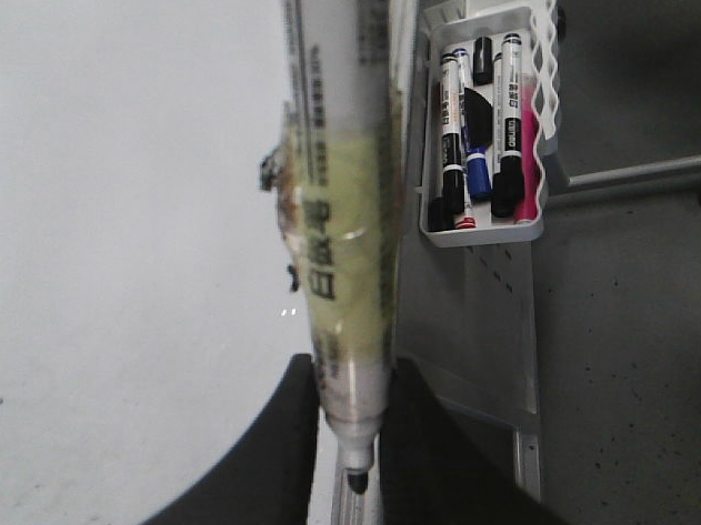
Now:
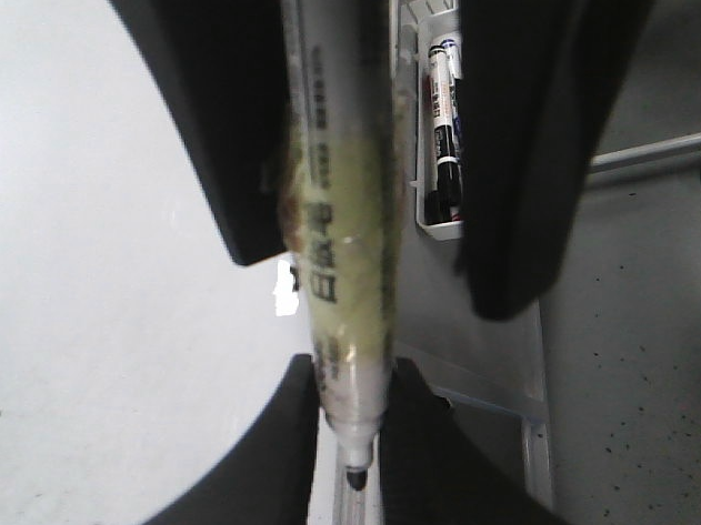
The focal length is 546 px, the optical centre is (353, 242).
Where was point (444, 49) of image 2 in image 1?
[456, 58]
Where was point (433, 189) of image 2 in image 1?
[438, 196]
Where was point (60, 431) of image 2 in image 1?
[61, 422]
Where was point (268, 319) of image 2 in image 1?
[271, 319]
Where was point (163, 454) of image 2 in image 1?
[163, 450]
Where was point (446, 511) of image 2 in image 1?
on the gripper
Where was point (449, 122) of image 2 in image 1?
[457, 130]
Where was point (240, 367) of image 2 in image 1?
[243, 367]
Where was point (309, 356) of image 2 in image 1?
on the gripper
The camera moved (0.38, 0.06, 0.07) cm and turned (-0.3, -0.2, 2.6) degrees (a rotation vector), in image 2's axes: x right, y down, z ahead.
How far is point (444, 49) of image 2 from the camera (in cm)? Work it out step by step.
Match in image 1: (456, 58)
Lens distortion: small
Corrected for the turn = (456, 58) rotated by (0.3, 0.2, -2.6) degrees = (450, 50)
Parallax in x = 450 - 444 = 6 px, too small to triangulate
Depth by eye: about 48.8 cm
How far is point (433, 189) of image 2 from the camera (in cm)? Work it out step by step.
Match in image 1: (438, 196)
Lens distortion: small
Corrected for the turn = (438, 196) rotated by (0.3, 0.2, -2.6) degrees = (438, 189)
Parallax in x = 438 - 433 = 5 px, too small to triangulate
Depth by eye: about 41.9 cm
